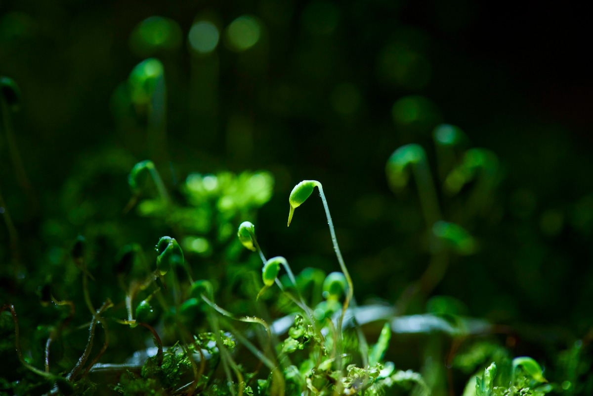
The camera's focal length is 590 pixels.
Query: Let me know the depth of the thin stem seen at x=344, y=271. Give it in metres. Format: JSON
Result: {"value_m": 0.045}
